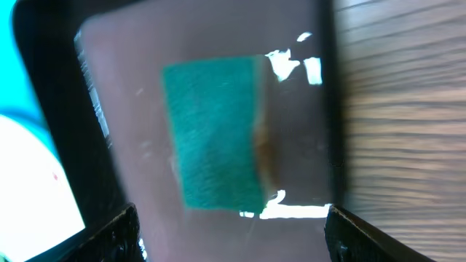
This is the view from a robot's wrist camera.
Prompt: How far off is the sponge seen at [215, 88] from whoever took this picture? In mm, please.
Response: 125 millimetres

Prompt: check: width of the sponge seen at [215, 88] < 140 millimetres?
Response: yes

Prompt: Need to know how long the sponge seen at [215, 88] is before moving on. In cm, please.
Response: 9 centimetres

